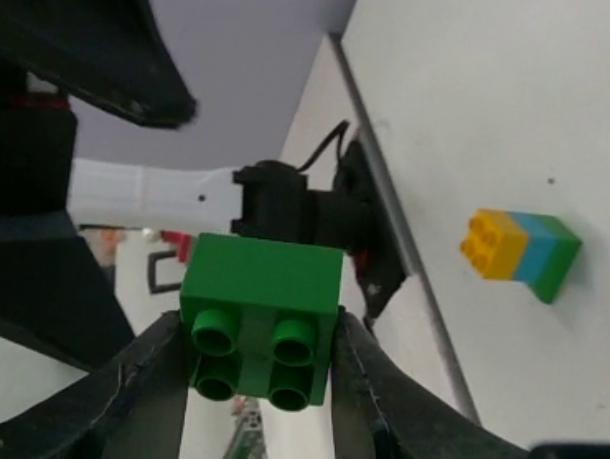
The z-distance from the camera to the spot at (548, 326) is 41.4 cm.
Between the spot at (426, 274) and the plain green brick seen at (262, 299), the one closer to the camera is the plain green brick seen at (262, 299).
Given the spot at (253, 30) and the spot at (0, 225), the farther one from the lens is the spot at (253, 30).
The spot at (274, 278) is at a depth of 13.0 cm.
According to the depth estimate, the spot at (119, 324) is 19.0 cm from the camera.
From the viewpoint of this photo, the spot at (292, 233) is 60.7 cm away.
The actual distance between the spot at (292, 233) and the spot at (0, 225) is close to 40.8 cm.
